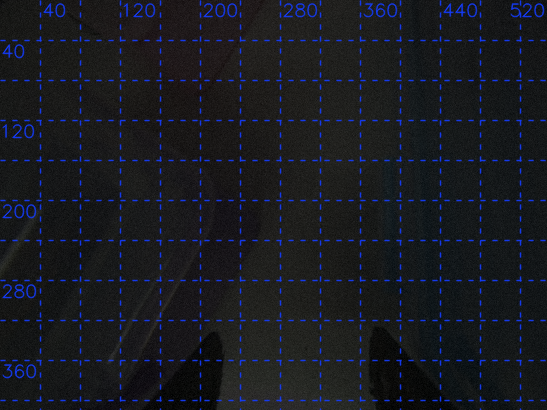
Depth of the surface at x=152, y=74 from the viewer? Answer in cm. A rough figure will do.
25 centimetres

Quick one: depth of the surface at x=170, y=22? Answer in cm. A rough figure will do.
16 centimetres

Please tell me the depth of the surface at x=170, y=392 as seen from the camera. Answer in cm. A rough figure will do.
6 centimetres

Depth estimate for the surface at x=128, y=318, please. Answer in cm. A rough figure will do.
10 centimetres

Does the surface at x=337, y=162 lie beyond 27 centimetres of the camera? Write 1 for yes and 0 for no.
0

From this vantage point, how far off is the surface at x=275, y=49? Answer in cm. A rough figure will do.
21 centimetres

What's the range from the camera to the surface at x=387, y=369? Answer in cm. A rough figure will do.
8 centimetres

